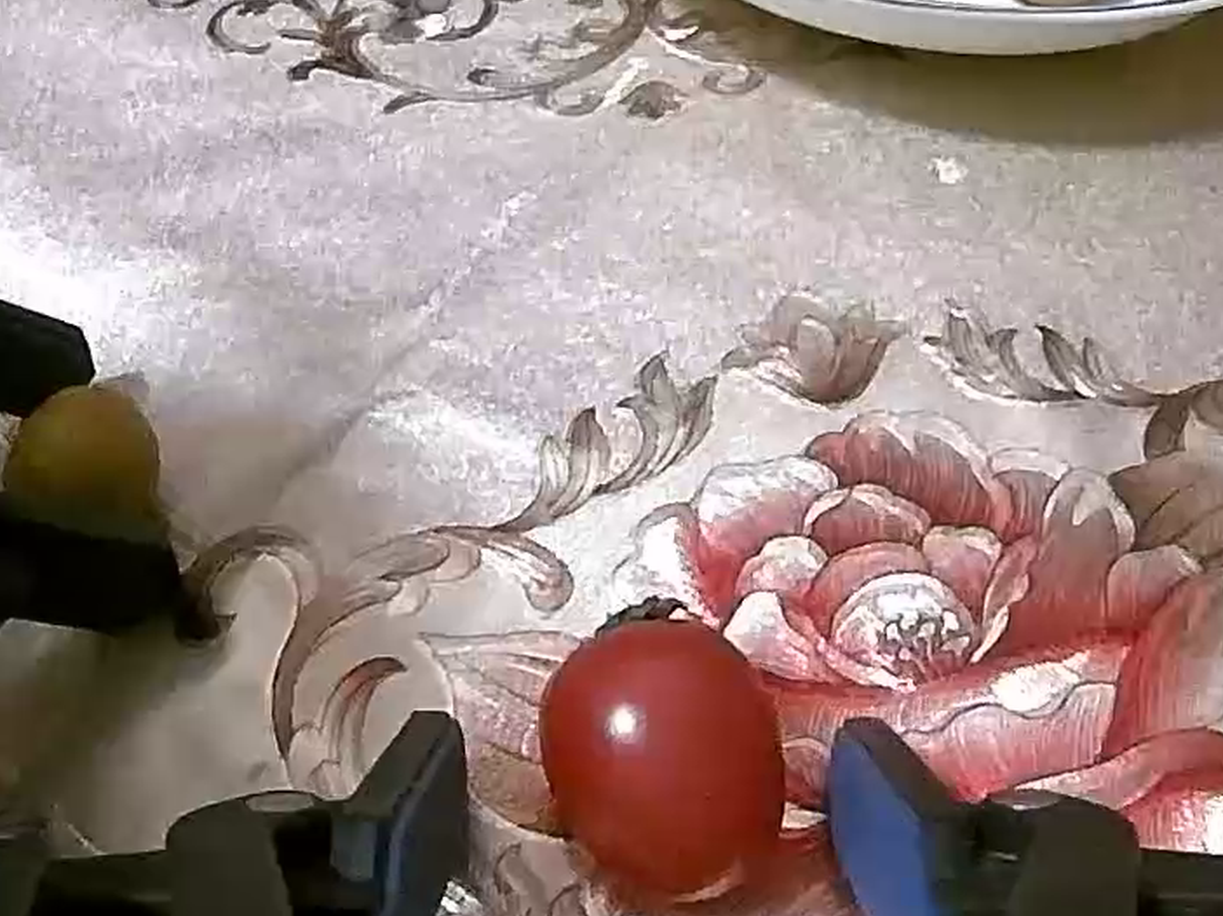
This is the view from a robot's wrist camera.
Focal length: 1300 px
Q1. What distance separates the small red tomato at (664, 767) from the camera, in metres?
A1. It's about 0.131 m away.

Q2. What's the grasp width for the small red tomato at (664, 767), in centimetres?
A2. 2.5 cm wide.

